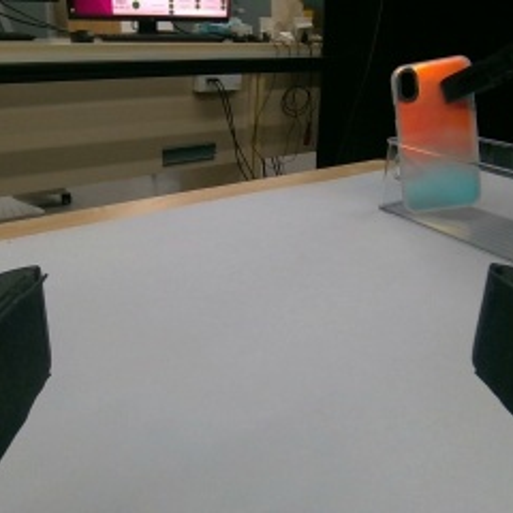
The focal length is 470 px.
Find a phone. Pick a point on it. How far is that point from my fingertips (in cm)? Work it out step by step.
Where the fingertips would meet: at (249, 287), depth ≈ 11.4 cm
Phone: at (434, 122), depth ≈ 45.0 cm
Forward = object depth − fingertip depth = 45.0 − 11.4 = 33.6 cm
Right of the fingertips ≈ 21.0 cm
Down from the fingertips ≈ -13.8 cm
Straight-line distance = √(forward² + right² + down²) = √(33.6² + 21.0² + (-13.8)²) = 42.0 cm
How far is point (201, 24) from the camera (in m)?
1.842
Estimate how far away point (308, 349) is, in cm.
27.2
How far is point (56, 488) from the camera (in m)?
0.187
